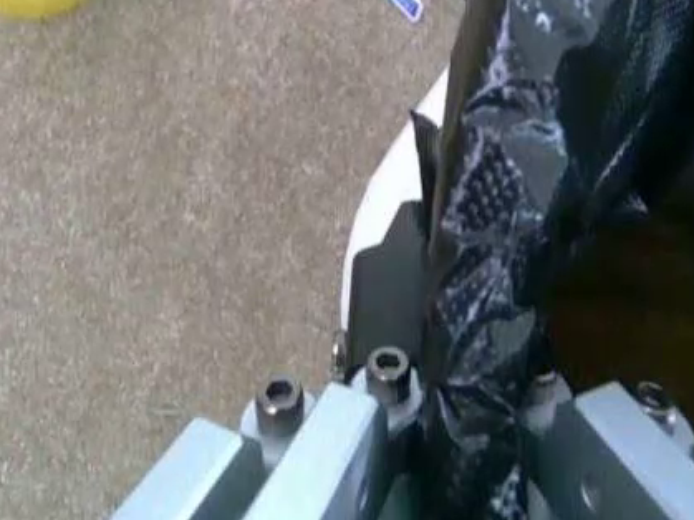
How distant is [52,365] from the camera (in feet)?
1.129

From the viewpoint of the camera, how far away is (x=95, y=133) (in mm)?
363

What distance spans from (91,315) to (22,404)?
54 millimetres

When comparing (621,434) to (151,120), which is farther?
(151,120)

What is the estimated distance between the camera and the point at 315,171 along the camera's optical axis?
1.446ft

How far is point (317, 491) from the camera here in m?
0.072

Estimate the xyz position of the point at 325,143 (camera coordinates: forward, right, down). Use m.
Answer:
(0.447, -0.017, -0.073)

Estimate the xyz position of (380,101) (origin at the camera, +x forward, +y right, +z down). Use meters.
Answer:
(0.475, 0.031, -0.106)

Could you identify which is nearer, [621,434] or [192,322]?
[621,434]

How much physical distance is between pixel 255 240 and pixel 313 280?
0.174 ft

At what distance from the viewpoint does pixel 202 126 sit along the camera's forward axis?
39.8cm

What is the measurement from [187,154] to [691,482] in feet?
1.214

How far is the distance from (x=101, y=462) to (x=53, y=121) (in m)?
0.167

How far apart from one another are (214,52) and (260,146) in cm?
6.3

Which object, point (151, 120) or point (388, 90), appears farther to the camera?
point (388, 90)

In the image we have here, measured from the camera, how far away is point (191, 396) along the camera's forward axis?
0.383 metres

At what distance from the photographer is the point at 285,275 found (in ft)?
1.389

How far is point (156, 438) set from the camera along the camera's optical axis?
0.370 m

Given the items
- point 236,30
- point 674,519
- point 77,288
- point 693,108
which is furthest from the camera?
point 236,30

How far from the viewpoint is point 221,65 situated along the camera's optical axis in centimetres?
40.7

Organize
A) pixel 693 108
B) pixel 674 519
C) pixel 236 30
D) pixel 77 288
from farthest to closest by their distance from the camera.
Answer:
pixel 236 30
pixel 77 288
pixel 693 108
pixel 674 519

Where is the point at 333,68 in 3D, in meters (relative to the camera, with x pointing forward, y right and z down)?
(0.455, -0.011, -0.123)

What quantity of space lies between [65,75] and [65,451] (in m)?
0.180
